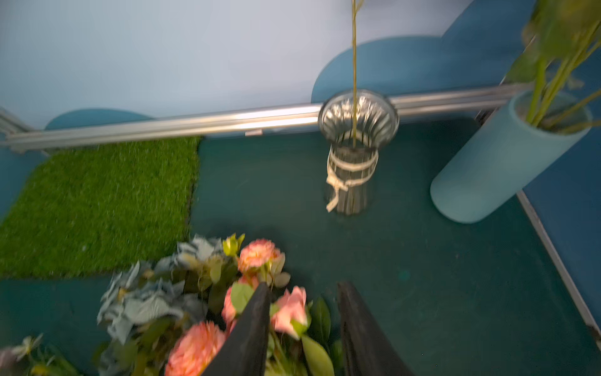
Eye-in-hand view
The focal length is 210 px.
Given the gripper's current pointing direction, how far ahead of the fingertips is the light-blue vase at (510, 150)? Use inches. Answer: about 6.9 in
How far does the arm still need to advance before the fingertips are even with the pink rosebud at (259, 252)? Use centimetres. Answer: about 20.7 cm
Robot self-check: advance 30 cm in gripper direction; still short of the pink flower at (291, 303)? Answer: no
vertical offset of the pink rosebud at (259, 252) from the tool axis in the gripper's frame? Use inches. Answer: 7.0 in down
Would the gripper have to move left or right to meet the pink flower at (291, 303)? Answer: left
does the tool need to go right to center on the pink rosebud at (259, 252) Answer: no
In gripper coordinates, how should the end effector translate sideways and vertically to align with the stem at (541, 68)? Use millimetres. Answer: 215 mm to the right / 86 mm up
